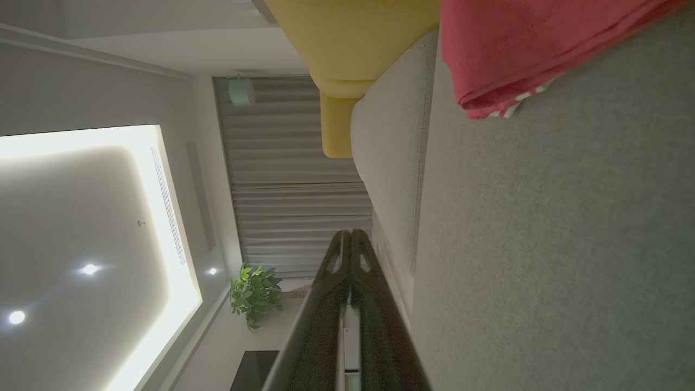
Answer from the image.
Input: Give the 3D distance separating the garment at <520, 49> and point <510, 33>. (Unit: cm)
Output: 0.9 centimetres.
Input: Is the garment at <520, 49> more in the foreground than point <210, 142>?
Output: Yep.
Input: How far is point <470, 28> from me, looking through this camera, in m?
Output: 0.129 metres.
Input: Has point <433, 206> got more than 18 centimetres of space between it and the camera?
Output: Yep.
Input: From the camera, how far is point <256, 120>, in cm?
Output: 335.7 centimetres.
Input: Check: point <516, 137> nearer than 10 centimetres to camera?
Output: Nope.
